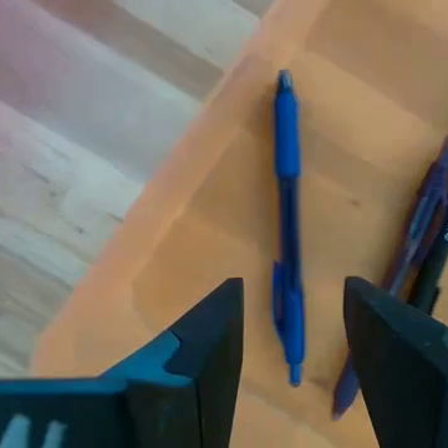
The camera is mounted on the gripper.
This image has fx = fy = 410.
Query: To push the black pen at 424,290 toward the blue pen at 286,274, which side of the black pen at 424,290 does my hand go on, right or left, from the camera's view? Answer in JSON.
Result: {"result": "right"}
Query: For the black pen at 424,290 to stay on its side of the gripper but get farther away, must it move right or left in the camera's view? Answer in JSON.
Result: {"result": "right"}
